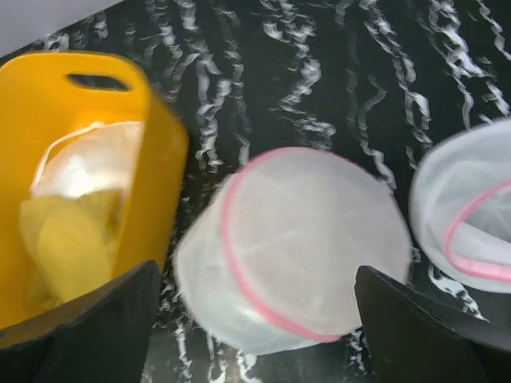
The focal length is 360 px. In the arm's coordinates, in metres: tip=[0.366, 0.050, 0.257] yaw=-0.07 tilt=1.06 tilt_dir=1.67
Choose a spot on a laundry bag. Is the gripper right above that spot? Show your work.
Laundry bag: at (267, 262)
Going straight down, the gripper lands at: (302, 278)
Offset right in the image ~ -0.024 m
Offset up in the image ~ 0.011 m
Image right, in the arm's axes = (cos(yaw), sin(yaw)) = (cos(-0.07), sin(-0.07)) = (0.998, -0.070)
Image up, in the arm's axes = (-sin(yaw), cos(yaw)) = (0.070, 0.998)
Move = offset right * image right + offset up * image up = -0.024 * (0.998, -0.070) + 0.011 * (0.070, 0.998) = (-0.023, 0.013) m
New position = tip + move = (0.366, 0.050) + (-0.023, 0.013) = (0.343, 0.063) m
Distance to move = sqrt((-0.023)**2 + 0.013**2) = 0.026 m
Lined up (within 0.02 m)? 0.026 >= 0.02, so no
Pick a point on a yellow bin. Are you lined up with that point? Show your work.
Yellow bin: at (31, 103)
Going straight down, the gripper lands at: (302, 278)
Offset right in the image ~ -0.317 m
Offset up in the image ~ 0.204 m
Image right, in the arm's axes = (cos(yaw), sin(yaw)) = (cos(-0.07), sin(-0.07)) = (0.998, -0.070)
Image up, in the arm's axes = (-sin(yaw), cos(yaw)) = (0.070, 0.998)
Move = offset right * image right + offset up * image up = -0.317 * (0.998, -0.070) + 0.204 * (0.070, 0.998) = (-0.302, 0.226) m
New position = tip + move = (0.366, 0.050) + (-0.302, 0.226) = (0.064, 0.276) m
Distance to move = sqrt((-0.302)**2 + 0.226**2) = 0.377 m
Lined up (within 0.02 m)? 0.377 >= 0.02, so no
